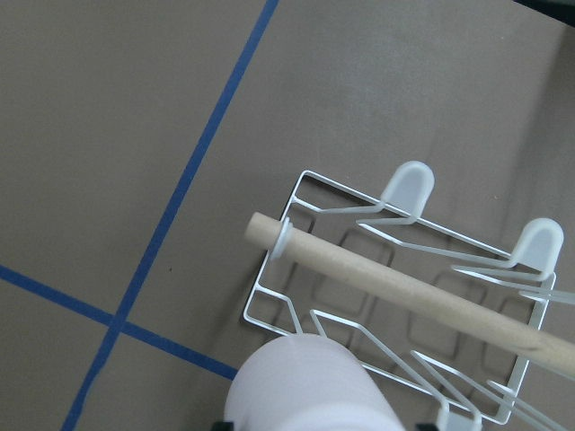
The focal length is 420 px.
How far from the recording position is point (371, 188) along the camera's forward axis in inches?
14.02

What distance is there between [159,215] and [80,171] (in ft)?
0.251

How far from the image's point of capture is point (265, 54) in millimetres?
365

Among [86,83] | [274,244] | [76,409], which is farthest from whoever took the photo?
[86,83]

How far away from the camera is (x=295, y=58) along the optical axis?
365 millimetres

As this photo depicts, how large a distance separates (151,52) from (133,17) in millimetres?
36

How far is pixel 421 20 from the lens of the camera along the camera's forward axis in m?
0.373

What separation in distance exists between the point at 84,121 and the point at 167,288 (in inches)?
6.27

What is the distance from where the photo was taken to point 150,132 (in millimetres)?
355

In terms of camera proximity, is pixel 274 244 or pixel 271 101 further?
pixel 271 101

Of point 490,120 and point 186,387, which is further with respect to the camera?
point 490,120

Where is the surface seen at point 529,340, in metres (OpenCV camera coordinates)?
(0.102, 0.054, 0.176)

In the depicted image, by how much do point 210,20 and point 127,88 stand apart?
95 mm

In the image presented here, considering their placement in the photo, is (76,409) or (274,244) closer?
(274,244)

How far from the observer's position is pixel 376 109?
14.32 inches

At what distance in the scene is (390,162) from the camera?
0.359 meters

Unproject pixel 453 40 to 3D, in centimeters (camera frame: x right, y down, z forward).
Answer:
(14.8, -15.6, 37.2)

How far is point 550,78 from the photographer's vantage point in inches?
14.65

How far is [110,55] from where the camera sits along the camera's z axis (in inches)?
14.16

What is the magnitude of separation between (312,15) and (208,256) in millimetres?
231

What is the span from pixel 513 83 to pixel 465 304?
27.6 centimetres

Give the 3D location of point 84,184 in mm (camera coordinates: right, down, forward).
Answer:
(-171, -25, 349)

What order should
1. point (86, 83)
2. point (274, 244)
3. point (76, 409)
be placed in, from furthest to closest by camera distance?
point (86, 83), point (76, 409), point (274, 244)
